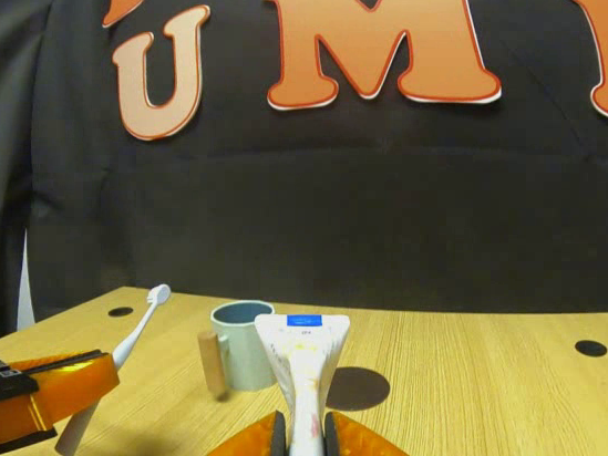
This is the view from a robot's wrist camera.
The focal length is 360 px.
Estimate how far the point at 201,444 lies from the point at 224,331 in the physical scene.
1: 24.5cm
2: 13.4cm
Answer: 2
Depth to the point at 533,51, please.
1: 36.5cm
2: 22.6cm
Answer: 1
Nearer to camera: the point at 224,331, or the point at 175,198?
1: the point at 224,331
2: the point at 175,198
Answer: 1
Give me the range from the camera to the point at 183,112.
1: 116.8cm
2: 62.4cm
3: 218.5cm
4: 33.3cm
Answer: 2
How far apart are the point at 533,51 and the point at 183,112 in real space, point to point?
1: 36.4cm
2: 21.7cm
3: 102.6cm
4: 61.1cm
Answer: 4
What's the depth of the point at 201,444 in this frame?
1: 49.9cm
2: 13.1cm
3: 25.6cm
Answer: 3
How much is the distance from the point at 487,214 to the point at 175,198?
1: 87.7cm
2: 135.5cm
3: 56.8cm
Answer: 3
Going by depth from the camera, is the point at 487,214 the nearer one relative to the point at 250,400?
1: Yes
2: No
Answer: 2
